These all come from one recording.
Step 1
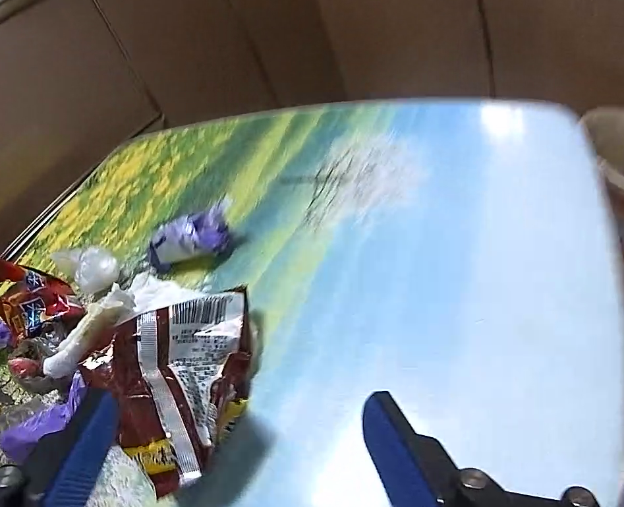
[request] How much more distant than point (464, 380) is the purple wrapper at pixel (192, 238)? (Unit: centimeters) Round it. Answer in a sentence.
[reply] Along the optical axis, the purple wrapper at pixel (192, 238) lies beyond point (464, 380) by 9 cm.
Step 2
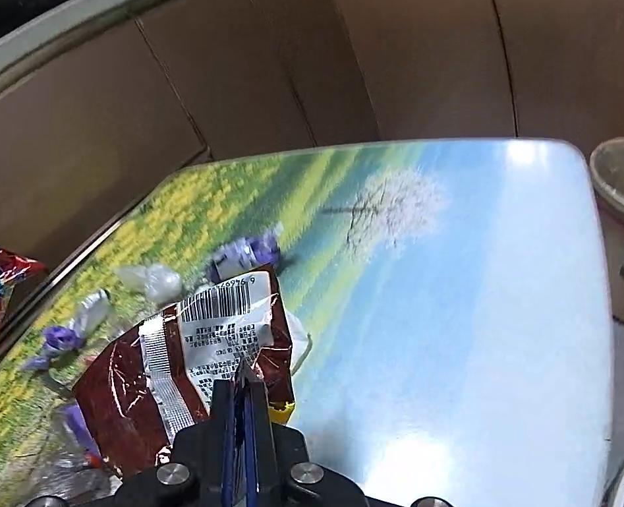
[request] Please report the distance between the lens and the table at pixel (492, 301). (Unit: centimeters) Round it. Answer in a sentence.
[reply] Measured from the camera, the table at pixel (492, 301) is 25 cm away.
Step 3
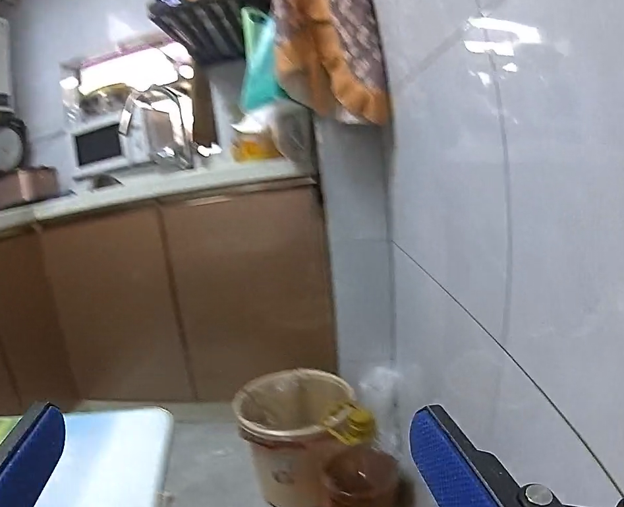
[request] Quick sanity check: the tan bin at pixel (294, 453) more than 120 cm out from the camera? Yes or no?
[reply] no
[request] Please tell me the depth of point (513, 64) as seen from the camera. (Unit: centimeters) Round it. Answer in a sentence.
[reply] Point (513, 64) lies at roughly 26 cm from the camera.
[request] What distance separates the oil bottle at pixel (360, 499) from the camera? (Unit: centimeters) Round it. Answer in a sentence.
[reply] The oil bottle at pixel (360, 499) lies at roughly 64 cm from the camera.
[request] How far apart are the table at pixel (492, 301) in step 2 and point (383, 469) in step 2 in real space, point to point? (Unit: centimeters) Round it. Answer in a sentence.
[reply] The Euclidean distance from the table at pixel (492, 301) in step 2 to point (383, 469) in step 2 measures 13 cm.
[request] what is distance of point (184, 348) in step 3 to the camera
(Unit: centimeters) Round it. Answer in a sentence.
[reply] By my estimate, point (184, 348) in step 3 is 119 cm from the camera.
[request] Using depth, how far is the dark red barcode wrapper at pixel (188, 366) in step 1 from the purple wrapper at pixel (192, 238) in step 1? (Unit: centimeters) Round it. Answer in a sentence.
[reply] Measured in 3D, the distance from the dark red barcode wrapper at pixel (188, 366) in step 1 to the purple wrapper at pixel (192, 238) in step 1 is 10 cm.
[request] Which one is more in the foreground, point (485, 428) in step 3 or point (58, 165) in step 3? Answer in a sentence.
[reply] The nearer to the camera, of point (485, 428) in step 3 and point (58, 165) in step 3, is point (485, 428) in step 3.
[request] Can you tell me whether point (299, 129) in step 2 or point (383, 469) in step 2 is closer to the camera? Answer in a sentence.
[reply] Of point (299, 129) in step 2 and point (383, 469) in step 2, the lower depth value goes to point (383, 469) in step 2.
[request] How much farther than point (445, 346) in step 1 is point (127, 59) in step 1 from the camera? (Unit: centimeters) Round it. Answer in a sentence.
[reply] The additional distance from the camera to point (127, 59) in step 1, beyond point (445, 346) in step 1, is 41 cm.
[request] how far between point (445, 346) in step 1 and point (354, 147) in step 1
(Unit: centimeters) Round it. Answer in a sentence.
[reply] A string stretched from point (445, 346) in step 1 to point (354, 147) in step 1 would measure 20 cm.
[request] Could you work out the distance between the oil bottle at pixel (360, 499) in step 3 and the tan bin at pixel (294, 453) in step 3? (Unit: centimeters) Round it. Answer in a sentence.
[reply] Measured point to point, the oil bottle at pixel (360, 499) in step 3 and the tan bin at pixel (294, 453) in step 3 are 18 cm apart.
